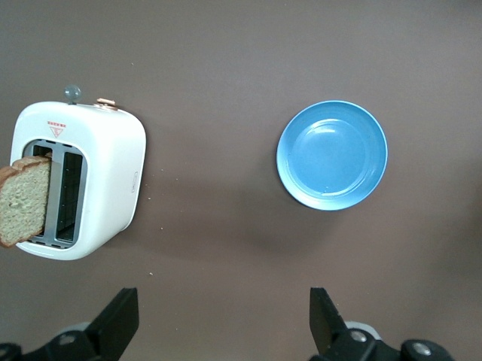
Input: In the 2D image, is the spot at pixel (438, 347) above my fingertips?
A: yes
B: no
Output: B
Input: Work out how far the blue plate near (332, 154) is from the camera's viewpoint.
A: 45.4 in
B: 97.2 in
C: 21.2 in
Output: C
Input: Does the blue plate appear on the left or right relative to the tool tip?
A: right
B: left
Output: A
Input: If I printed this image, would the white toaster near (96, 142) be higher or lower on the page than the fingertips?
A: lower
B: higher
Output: B
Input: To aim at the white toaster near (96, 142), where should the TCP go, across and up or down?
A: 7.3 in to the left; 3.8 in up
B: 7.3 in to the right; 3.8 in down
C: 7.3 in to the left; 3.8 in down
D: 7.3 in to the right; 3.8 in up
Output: A
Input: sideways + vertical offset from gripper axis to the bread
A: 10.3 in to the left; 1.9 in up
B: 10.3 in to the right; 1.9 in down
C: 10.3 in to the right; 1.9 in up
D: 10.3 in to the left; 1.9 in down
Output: A
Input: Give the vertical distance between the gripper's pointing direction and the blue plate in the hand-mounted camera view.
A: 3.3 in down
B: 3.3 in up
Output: B
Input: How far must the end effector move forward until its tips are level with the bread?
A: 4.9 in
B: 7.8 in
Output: B
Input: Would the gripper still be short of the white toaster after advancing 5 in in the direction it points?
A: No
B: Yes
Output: B
